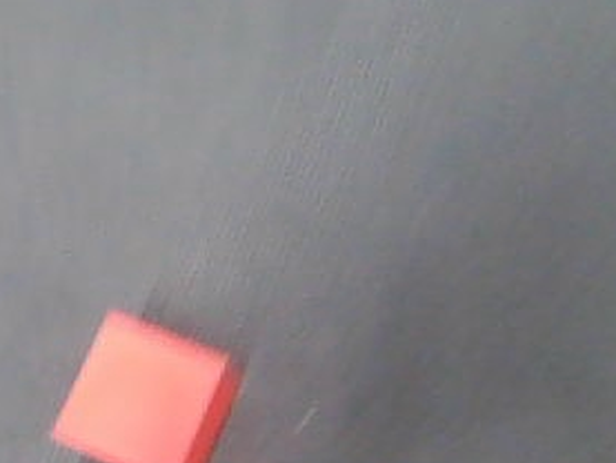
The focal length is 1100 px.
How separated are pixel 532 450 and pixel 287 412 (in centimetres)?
6.7

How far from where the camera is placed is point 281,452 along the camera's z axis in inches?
12.11

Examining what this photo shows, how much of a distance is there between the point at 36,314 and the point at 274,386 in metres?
0.074

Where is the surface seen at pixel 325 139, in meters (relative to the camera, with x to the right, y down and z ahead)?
(0.005, -0.028, 0.337)

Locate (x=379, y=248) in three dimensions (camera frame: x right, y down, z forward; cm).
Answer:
(2.1, 0.5, 32.6)

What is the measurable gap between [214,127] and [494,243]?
0.297 ft

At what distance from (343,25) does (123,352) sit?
0.130 metres

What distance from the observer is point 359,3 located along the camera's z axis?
35.0cm

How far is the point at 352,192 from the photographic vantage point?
0.332 m

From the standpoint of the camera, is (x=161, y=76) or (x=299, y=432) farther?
(x=161, y=76)

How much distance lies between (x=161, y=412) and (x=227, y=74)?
11.7 centimetres

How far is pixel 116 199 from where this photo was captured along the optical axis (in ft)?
1.089

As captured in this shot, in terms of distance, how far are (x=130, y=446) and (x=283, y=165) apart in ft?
0.338

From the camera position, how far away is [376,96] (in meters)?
0.341

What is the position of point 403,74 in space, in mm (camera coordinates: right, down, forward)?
(29, -48, 343)

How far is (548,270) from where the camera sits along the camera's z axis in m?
0.323

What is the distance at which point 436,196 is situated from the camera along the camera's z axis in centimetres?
33.0

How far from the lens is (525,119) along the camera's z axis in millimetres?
337

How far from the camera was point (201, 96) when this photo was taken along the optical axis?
0.342 m
